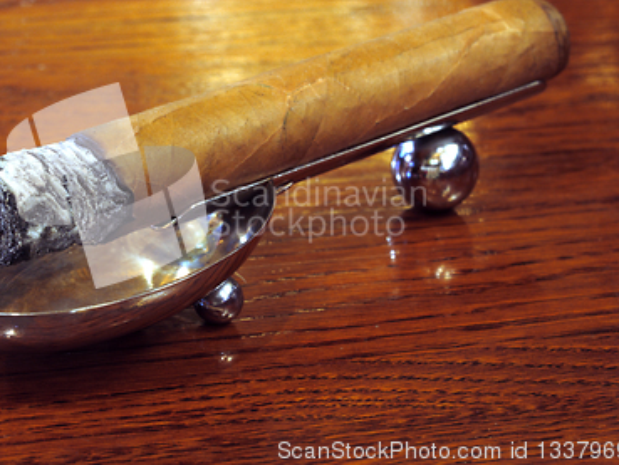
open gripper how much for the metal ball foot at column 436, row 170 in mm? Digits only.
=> 16
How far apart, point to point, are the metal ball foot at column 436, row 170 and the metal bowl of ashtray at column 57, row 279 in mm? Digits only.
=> 76
